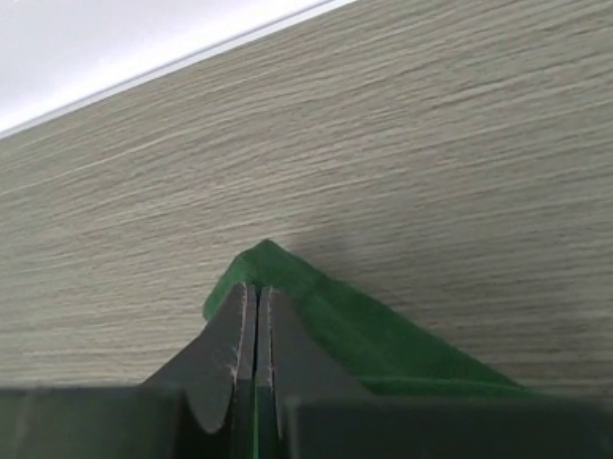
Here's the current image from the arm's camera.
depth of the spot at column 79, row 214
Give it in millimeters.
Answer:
Looks like 351 millimeters.
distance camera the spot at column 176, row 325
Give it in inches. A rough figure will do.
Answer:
That's 11 inches.
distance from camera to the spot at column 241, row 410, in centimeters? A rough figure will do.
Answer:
Close to 8 centimeters.
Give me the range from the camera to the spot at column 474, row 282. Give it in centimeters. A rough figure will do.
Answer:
Approximately 21 centimeters.
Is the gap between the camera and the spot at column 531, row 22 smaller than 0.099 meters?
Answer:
No
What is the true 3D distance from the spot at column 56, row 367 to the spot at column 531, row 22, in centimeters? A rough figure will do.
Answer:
Close to 28 centimeters.
